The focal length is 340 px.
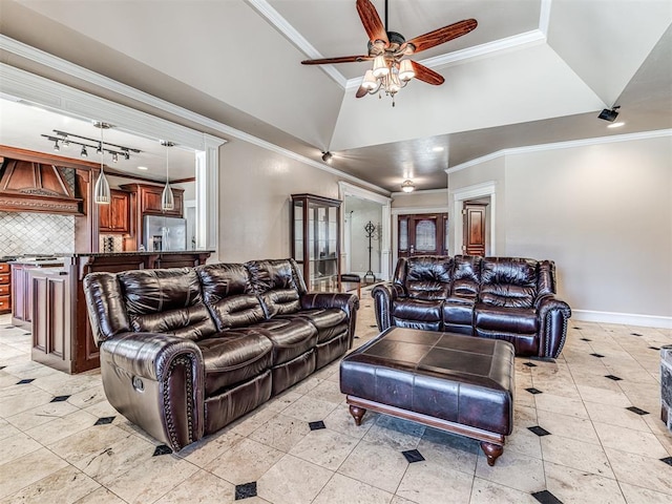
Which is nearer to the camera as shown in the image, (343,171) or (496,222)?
(496,222)

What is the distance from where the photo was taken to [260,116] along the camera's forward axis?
4043mm

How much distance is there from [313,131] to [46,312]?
3753mm

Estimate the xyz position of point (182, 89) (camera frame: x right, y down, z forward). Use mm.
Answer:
(-1480, -1561, 3275)

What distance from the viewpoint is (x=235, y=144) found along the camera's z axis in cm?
458

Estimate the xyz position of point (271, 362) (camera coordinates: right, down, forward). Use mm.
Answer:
(-472, 809, 2486)

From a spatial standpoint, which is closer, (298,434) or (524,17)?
(298,434)

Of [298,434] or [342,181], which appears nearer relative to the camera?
[298,434]

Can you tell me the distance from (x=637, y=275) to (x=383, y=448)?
4974 mm

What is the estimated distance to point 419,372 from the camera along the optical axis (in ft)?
6.57

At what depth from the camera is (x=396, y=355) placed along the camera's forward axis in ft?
7.48

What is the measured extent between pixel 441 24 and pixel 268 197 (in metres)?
3.07

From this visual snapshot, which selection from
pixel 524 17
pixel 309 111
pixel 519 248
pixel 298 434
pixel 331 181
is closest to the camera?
pixel 298 434

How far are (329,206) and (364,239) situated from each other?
499cm

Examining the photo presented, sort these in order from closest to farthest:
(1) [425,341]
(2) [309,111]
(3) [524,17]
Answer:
(1) [425,341] → (3) [524,17] → (2) [309,111]

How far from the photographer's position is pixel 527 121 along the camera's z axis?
13.4 ft

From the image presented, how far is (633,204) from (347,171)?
465cm

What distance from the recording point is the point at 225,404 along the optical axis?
2.13 metres

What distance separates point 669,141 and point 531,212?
184cm

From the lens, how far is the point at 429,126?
4.60 metres

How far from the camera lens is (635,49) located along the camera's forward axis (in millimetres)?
2859

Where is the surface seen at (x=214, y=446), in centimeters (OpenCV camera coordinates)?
(-72, 116, 202)

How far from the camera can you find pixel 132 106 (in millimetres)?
3453
